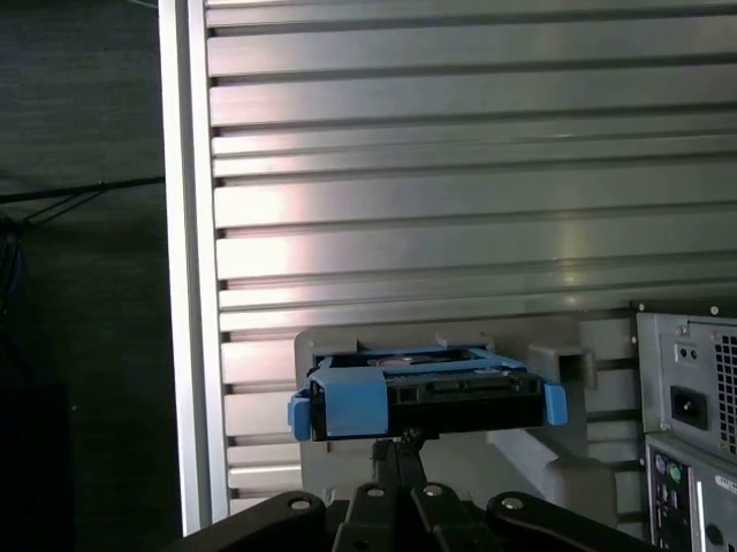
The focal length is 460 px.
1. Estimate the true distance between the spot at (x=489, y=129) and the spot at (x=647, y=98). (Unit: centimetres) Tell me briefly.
That's roughly 12.9 cm.
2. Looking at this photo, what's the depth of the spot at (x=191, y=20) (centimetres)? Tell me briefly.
About 35.5 cm from the camera.
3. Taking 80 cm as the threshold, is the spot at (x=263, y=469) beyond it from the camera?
Nope
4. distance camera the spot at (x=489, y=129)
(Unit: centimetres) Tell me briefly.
It's 35.5 cm away.
